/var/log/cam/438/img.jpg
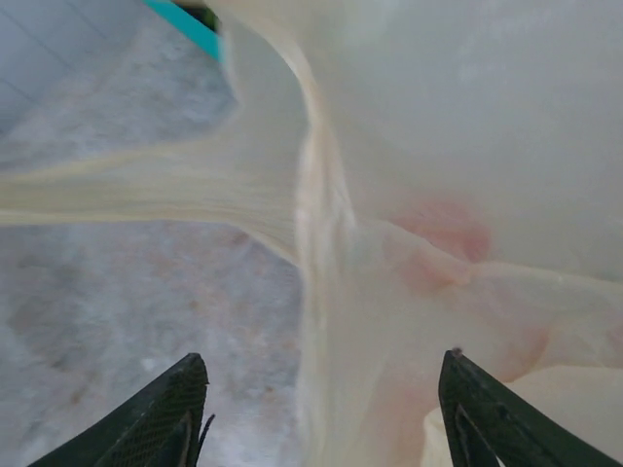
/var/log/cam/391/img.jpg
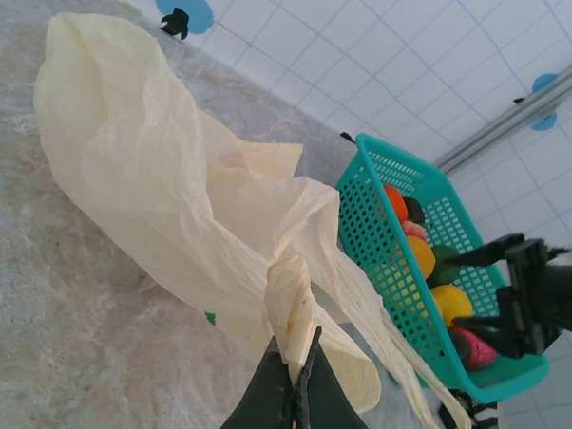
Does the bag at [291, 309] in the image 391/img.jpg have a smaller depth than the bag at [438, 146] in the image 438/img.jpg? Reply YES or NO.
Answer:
YES
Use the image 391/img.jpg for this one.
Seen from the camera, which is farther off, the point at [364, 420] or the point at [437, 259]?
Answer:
the point at [437, 259]
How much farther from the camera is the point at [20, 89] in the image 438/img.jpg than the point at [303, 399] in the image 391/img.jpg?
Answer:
46.7 centimeters
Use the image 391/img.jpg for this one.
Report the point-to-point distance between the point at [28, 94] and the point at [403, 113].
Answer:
around 63.3 centimeters
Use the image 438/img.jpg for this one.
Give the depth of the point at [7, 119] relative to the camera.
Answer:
around 53.8 centimeters
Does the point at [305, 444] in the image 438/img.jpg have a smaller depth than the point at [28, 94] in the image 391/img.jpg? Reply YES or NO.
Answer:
YES
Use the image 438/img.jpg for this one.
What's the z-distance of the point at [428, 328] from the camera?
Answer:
around 22.9 centimeters
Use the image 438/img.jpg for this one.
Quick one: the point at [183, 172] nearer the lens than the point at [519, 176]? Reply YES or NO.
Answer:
NO
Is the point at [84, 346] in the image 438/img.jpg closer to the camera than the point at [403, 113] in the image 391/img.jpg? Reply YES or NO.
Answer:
YES
